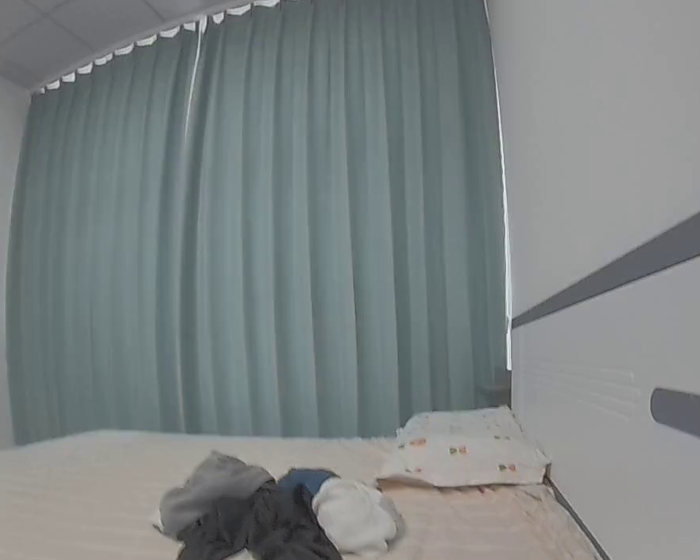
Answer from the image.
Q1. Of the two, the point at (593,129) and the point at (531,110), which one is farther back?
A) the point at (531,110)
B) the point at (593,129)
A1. A

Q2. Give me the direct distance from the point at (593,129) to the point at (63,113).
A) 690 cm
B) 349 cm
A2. B

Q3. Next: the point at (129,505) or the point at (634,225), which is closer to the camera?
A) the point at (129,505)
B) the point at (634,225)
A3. B

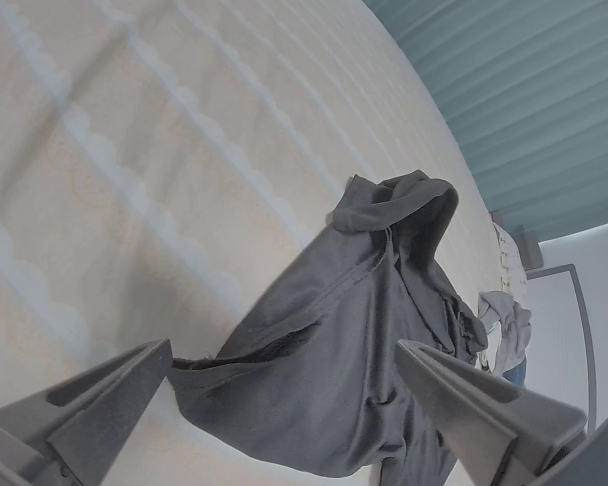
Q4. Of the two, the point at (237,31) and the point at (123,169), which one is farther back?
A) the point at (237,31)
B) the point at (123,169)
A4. A

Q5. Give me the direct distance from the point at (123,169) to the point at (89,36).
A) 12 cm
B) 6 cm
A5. A

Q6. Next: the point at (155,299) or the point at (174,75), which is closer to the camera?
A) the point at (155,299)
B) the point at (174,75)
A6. A

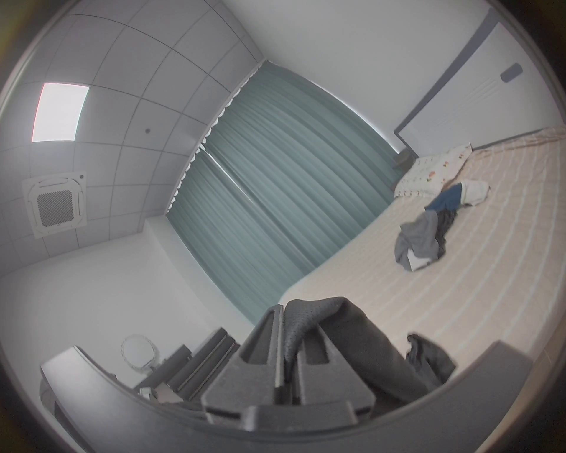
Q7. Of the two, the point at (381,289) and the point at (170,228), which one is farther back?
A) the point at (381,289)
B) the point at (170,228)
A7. B

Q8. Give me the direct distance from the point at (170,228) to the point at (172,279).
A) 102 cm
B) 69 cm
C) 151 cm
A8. A

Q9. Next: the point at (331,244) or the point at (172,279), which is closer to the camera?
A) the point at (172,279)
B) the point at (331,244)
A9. B

